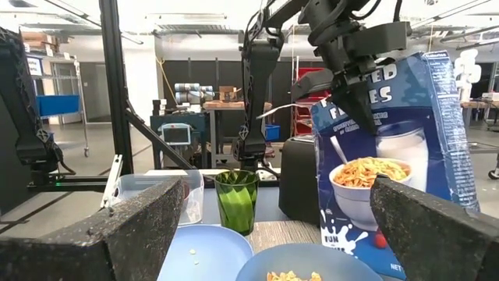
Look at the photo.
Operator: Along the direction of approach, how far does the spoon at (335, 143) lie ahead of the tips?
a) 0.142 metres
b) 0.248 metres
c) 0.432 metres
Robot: b) 0.248 metres
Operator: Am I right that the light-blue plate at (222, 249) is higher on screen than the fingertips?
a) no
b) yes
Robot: a) no
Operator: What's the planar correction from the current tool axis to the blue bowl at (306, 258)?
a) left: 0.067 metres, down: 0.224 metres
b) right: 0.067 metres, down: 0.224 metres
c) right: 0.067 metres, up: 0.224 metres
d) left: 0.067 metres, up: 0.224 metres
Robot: b) right: 0.067 metres, down: 0.224 metres
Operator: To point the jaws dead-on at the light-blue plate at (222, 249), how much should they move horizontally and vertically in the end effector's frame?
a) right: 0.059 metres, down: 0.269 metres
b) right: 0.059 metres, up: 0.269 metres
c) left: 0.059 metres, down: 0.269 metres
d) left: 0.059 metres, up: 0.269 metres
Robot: c) left: 0.059 metres, down: 0.269 metres
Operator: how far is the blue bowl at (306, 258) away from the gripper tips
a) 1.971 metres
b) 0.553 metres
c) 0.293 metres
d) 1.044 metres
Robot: c) 0.293 metres
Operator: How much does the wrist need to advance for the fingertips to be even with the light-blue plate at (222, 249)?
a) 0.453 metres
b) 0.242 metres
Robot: b) 0.242 metres
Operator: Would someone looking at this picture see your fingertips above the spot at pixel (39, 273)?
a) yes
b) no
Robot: a) yes
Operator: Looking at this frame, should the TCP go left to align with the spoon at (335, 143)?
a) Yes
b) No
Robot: b) No
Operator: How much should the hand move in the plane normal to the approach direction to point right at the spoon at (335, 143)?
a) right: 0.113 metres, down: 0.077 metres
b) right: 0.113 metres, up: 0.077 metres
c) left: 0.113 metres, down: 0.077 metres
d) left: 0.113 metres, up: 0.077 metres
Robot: a) right: 0.113 metres, down: 0.077 metres
